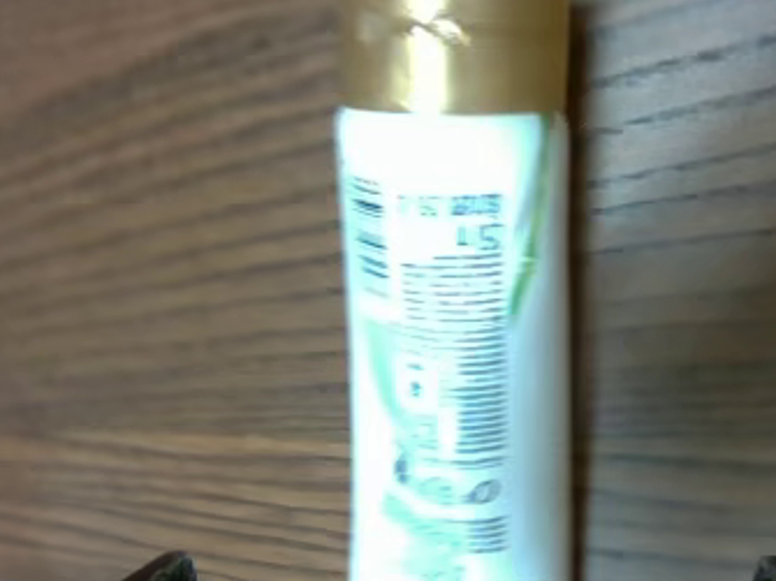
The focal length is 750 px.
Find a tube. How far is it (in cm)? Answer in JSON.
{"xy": [452, 128], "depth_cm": 14.6}
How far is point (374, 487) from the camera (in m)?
0.181
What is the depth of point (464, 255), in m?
0.154
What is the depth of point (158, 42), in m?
0.211
